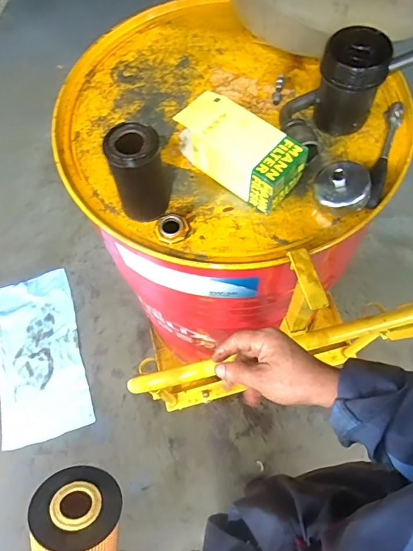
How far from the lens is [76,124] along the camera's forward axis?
0.683m

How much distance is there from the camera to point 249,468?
128.3 centimetres

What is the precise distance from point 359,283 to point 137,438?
0.955 meters

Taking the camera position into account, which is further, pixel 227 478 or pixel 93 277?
pixel 93 277

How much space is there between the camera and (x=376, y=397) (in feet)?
1.284

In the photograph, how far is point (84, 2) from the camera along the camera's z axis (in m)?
2.242

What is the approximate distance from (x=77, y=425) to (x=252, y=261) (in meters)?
1.064

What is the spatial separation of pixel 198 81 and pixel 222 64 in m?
0.056

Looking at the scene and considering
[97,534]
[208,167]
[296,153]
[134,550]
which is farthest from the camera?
[134,550]

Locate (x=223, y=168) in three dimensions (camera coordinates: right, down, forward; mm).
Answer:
(24, -153, 588)

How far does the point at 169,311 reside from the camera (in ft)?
2.924

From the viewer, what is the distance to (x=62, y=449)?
1.336m

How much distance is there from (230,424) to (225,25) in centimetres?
110.8

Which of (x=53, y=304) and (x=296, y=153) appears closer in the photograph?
(x=296, y=153)

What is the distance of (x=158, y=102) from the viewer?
70.3 centimetres

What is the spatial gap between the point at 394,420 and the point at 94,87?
676 millimetres

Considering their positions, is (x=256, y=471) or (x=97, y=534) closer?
(x=97, y=534)

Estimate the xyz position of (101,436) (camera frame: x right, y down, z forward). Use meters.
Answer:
(-0.340, 0.522, 1.337)

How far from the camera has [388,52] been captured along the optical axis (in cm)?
54.1

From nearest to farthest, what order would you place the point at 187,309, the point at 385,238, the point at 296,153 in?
the point at 296,153 < the point at 187,309 < the point at 385,238

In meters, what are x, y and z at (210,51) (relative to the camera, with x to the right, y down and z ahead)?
(0.007, -0.402, 0.739)

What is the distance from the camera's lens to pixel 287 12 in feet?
1.963

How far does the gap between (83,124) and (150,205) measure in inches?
8.33
